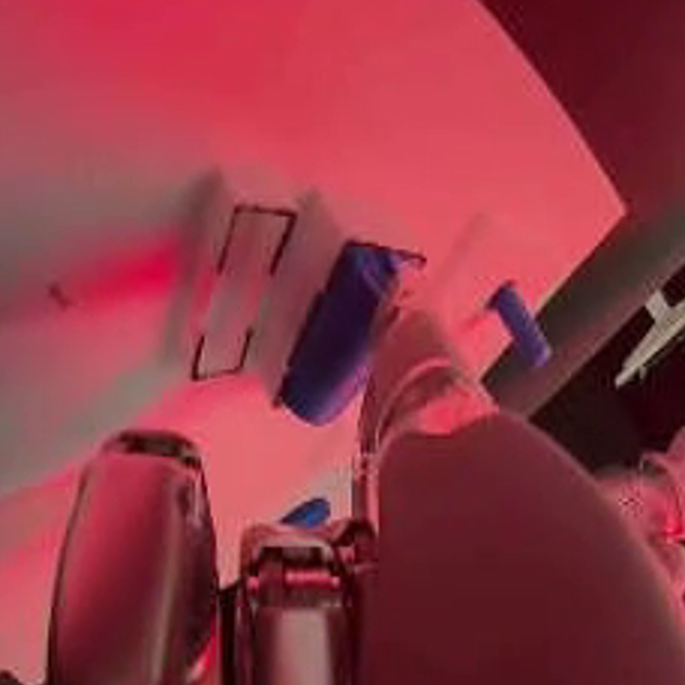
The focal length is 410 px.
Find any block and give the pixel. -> (344, 325)
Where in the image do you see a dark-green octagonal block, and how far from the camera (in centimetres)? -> I can't find the dark-green octagonal block in this picture.
